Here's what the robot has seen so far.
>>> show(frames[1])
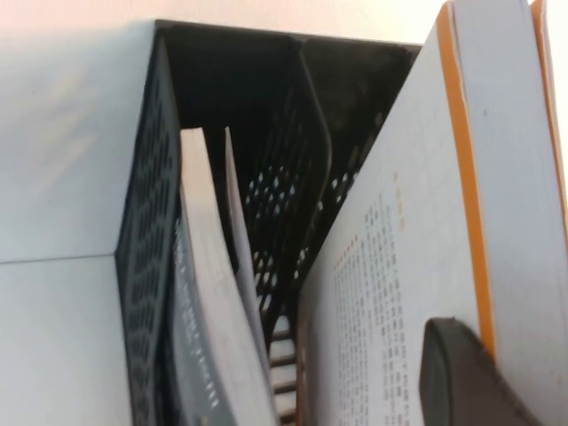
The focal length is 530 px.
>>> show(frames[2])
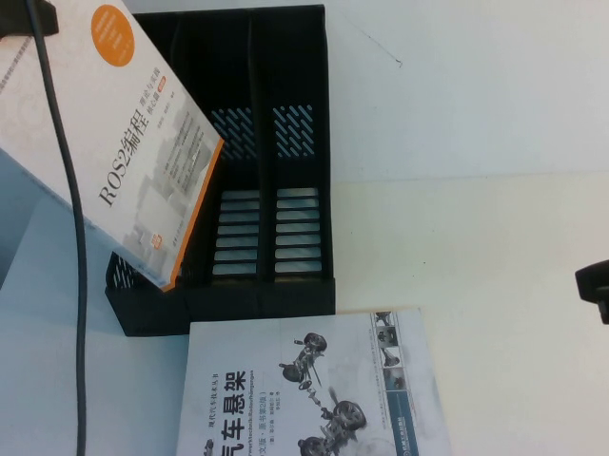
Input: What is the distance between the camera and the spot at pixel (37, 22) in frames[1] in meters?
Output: 0.270
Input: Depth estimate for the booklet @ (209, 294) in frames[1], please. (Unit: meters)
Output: 0.232
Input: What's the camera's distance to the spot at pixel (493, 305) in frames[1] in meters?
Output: 0.100
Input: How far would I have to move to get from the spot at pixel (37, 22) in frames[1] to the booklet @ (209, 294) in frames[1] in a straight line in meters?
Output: 0.164
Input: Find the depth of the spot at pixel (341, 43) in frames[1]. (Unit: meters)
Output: 0.322
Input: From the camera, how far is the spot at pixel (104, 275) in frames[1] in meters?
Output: 0.508
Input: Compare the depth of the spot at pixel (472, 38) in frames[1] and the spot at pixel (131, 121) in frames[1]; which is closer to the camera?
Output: spot at pixel (472, 38) in frames[1]
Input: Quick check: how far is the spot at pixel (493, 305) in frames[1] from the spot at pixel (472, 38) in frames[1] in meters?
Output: 0.057
